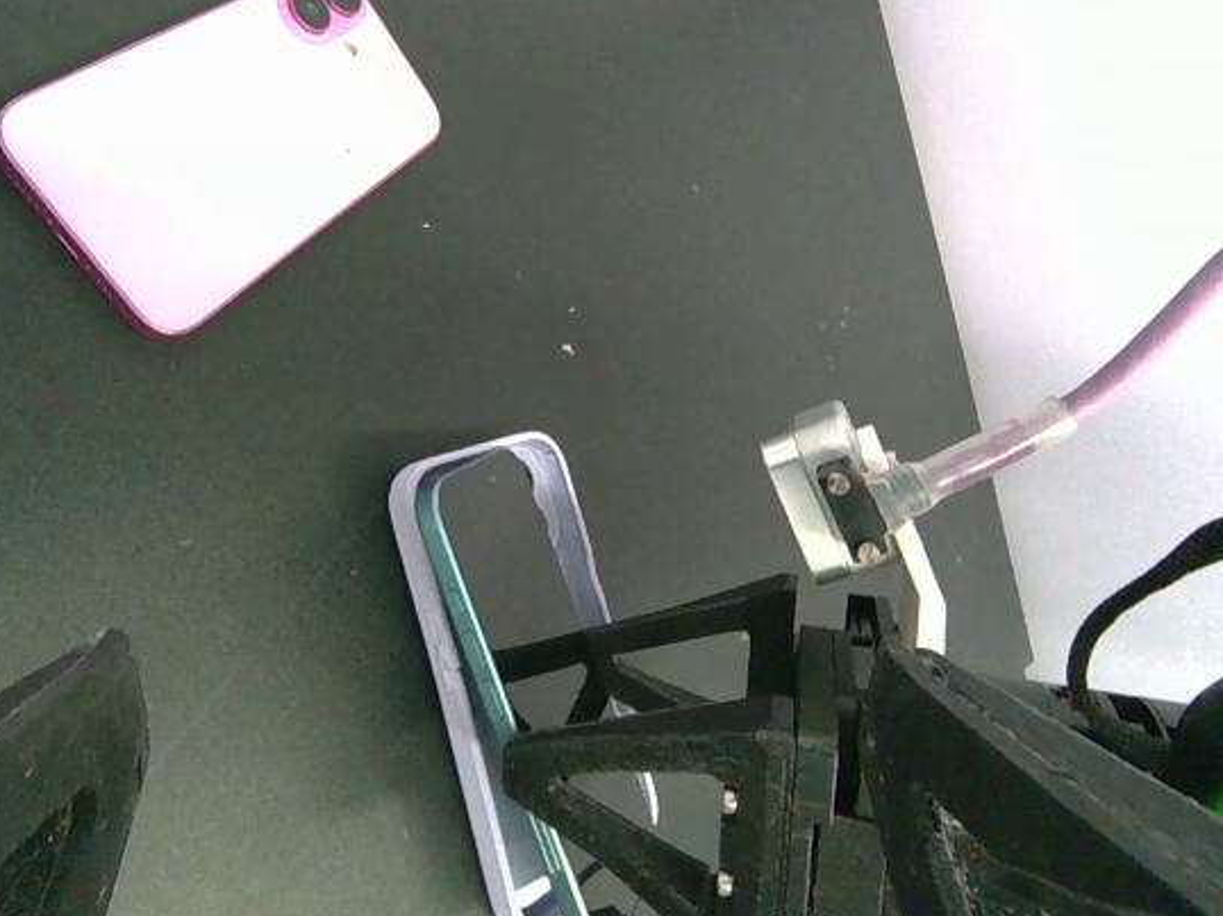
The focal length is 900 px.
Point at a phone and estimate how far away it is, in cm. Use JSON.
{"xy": [189, 157], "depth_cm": 24.5}
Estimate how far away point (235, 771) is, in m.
0.226
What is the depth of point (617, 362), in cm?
37.8
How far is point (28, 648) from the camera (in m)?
0.199
